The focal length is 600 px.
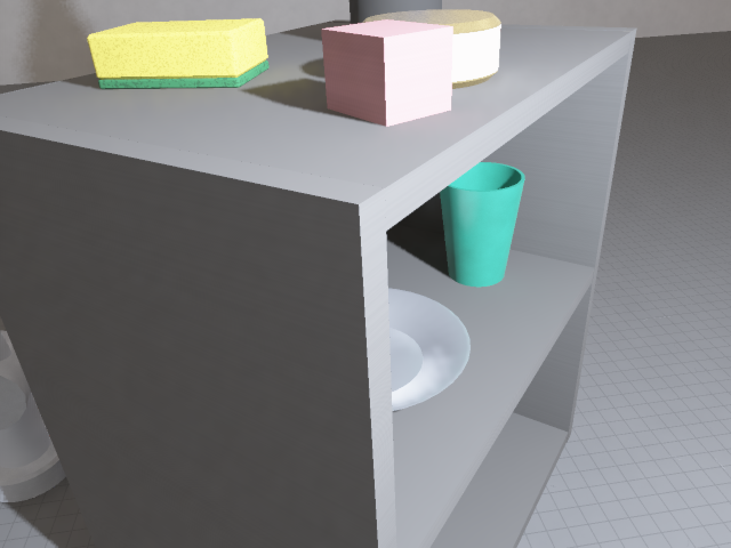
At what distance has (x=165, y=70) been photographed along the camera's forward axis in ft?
1.24

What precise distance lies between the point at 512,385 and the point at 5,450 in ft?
1.86

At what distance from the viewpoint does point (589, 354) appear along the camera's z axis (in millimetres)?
873

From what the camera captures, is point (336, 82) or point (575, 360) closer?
point (336, 82)

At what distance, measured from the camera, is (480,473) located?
67.0 centimetres

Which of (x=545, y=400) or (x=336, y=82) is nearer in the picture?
(x=336, y=82)

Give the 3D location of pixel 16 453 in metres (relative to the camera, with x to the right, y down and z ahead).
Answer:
(-0.394, 0.203, 0.677)

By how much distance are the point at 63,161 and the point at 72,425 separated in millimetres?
235

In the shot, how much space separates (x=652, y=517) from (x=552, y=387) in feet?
0.54

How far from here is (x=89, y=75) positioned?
0.44 m

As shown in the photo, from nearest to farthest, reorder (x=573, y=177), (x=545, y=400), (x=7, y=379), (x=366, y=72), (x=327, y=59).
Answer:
(x=366, y=72), (x=327, y=59), (x=573, y=177), (x=7, y=379), (x=545, y=400)

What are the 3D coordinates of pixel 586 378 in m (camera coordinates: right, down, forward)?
(0.305, 0.144, 0.827)

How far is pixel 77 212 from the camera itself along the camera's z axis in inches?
11.97

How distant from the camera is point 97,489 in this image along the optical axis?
474mm

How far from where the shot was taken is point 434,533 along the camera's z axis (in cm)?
36.0

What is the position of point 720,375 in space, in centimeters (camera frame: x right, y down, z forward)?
(48.5, 13.8, 82.1)

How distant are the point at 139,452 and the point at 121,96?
228 millimetres

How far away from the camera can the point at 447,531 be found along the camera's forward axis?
0.61 meters

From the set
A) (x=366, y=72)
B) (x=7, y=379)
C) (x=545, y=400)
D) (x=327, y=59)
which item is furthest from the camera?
(x=545, y=400)

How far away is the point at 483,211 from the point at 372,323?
33.4 centimetres

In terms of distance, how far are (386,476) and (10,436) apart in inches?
22.33

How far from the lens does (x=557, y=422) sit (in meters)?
0.72
